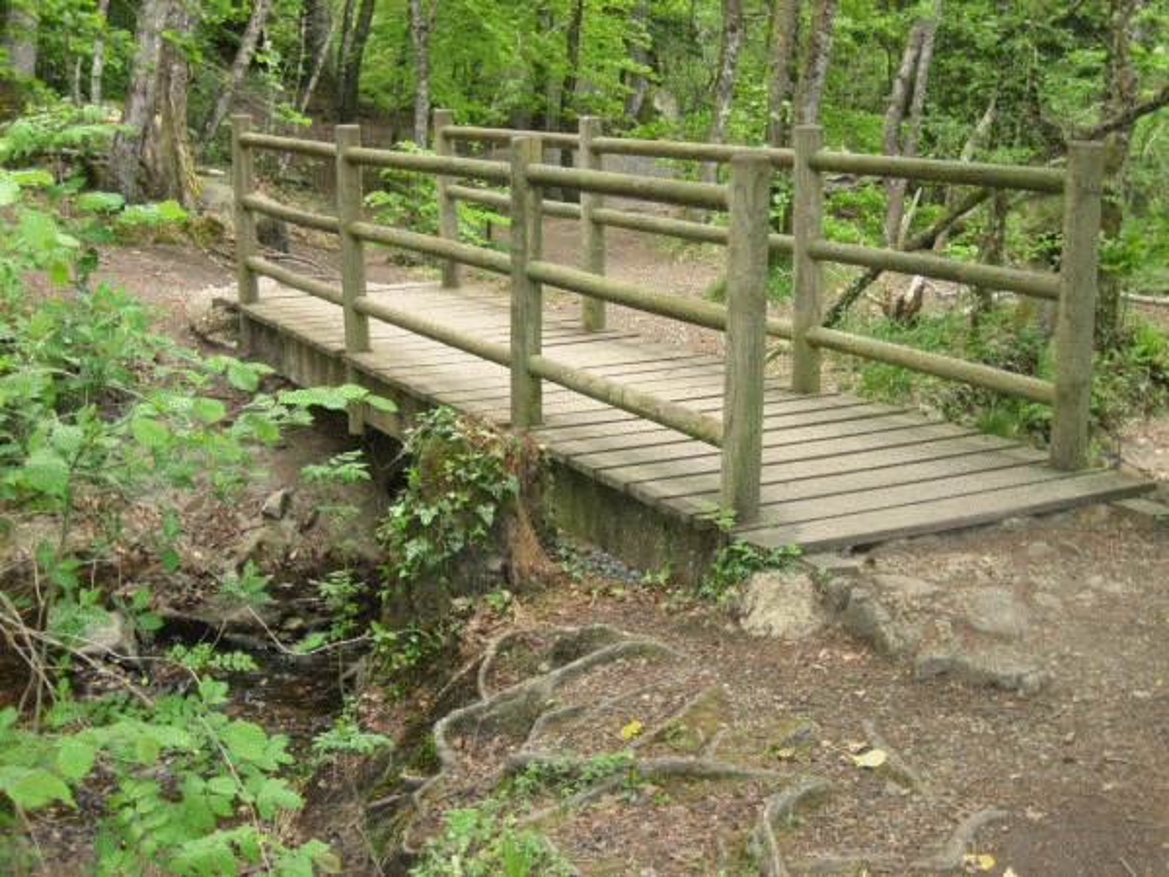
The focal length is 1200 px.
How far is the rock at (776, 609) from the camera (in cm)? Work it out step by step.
Endpoints: (739, 608), (821, 608)
Actual size ≈ 30.0 cm
Size in pixels = 821 - 739 = 82 px
Distance = focal length · actual size / size in pixels = 1200 · 30.0 / 82 = 439.0 cm
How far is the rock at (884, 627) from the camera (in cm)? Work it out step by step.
Endpoints: (850, 597), (915, 648)
Actual size ≈ 28.6 cm
Size in pixels = √((915 - 850)² + (648 - 597)²) = 83 px
Distance = focal length · actual size / size in pixels = 1200 · 28.6 / 83 = 413.5 cm
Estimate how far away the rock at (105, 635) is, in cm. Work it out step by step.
Endpoints: (79, 648), (137, 648)
Actual size ≈ 31.2 cm
Size in pixels = 137 - 79 = 58 px
Distance = focal length · actual size / size in pixels = 1200 · 31.2 / 58 = 645.5 cm
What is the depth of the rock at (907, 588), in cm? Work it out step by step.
Endpoints: (874, 577), (941, 590)
Actual size ≈ 24.4 cm
Size in pixels = √((941 - 874)² + (590 - 577)²) = 68 px
Distance = focal length · actual size / size in pixels = 1200 · 24.4 / 68 = 430.6 cm
